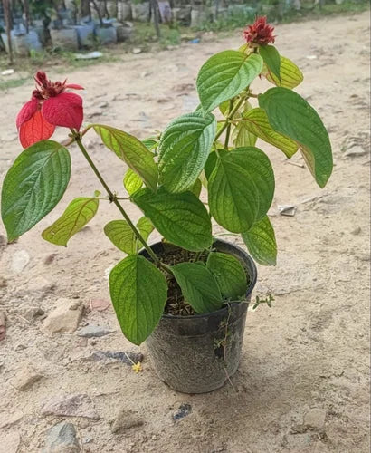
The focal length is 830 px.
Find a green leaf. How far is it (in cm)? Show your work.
Location: (300, 129)
Edges: (271, 88), (330, 174)
Size in pixels = sqrt((330 - 271)^2 + (174 - 88)^2) = 104 px
Actual size ≈ 13.0 cm
Distance from the camera = focal length * actual size / size in pixels = 830 * 13.0 / 104 = 103.8 cm
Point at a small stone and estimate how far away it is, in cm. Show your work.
Location: (71, 407)
Edges: (43, 407), (94, 408)
Size in pixels = sqrt((94 - 43)^2 + (408 - 407)^2) = 51 px
Actual size ≈ 8.0 cm
Distance from the camera = focal length * actual size / size in pixels = 830 * 8.0 / 51 = 130.2 cm
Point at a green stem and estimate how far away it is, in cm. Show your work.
Location: (118, 205)
Edges: (71, 130), (171, 274)
Size in pixels = sqrt((171 - 71)^2 + (274 - 130)^2) = 175 px
Actual size ≈ 23.4 cm
Distance from the camera = focal length * actual size / size in pixels = 830 * 23.4 / 175 = 111.0 cm
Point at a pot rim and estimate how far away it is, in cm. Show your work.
Location: (235, 303)
Edges: (166, 318), (253, 261)
Size in pixels = sqrt((253 - 166)^2 + (318 - 261)^2) = 104 px
Actual size ≈ 15.9 cm
Distance from the camera = focal length * actual size / size in pixels = 830 * 15.9 / 104 = 126.9 cm
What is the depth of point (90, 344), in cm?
144.7
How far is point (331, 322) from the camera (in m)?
1.468
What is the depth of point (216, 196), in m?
1.076
